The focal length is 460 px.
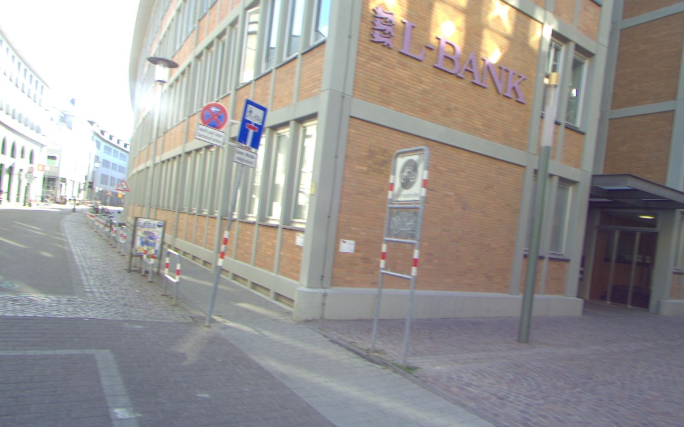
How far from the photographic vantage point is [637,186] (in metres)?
11.5

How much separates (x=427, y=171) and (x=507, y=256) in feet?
19.3

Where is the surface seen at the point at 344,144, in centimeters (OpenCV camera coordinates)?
(5, -113, 795)

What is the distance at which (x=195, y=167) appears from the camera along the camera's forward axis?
50.8 feet

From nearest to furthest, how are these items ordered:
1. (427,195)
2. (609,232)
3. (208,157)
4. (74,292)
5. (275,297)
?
1. (427,195)
2. (74,292)
3. (275,297)
4. (208,157)
5. (609,232)

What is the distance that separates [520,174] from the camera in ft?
34.6

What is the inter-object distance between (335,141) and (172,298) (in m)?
4.03

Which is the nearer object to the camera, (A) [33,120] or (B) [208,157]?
(B) [208,157]

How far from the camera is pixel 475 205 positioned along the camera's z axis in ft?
32.2

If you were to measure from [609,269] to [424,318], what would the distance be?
12.1 metres

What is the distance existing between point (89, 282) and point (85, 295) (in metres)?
1.54

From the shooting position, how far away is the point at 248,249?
10391 mm

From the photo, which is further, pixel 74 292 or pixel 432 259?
pixel 432 259

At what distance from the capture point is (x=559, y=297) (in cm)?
1139

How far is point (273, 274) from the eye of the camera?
9.02 meters

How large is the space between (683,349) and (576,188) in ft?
15.1

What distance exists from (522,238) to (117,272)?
9.30 m

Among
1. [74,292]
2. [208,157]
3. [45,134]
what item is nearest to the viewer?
[74,292]

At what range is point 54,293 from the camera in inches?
291

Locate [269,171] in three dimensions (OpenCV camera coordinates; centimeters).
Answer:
(-154, -85, 1006)

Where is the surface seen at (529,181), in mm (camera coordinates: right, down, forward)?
(4376, -722, 10613)

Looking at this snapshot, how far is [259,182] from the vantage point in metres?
10.2

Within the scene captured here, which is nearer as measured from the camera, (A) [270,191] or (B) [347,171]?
(B) [347,171]
